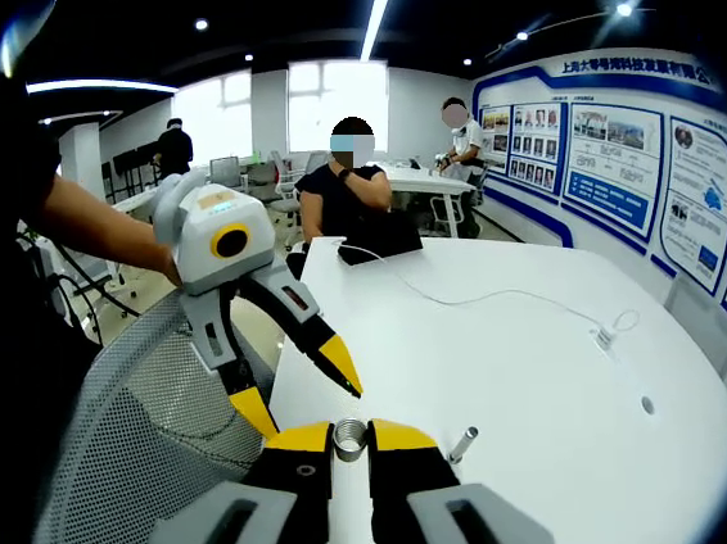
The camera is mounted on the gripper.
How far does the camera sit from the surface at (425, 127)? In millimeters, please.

4014

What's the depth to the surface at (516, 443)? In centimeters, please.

22.7

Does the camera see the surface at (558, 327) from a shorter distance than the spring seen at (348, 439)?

Nope.

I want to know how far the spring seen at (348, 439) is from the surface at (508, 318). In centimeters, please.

43.4

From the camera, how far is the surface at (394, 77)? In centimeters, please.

364.4

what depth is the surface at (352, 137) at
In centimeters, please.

101.5

